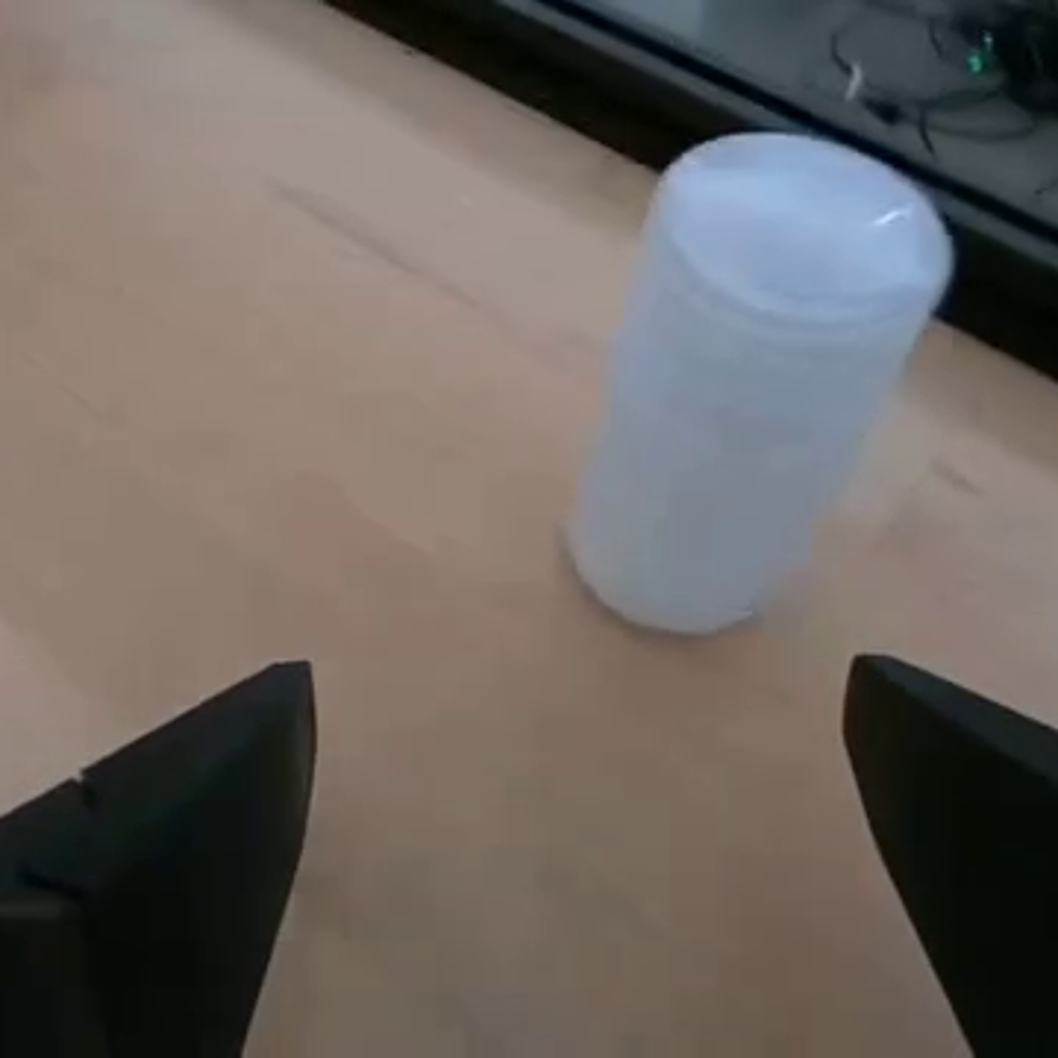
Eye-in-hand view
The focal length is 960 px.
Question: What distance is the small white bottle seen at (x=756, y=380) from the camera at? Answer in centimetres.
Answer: 10.0 centimetres.

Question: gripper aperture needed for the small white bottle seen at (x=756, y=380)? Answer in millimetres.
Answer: Something like 32 millimetres.

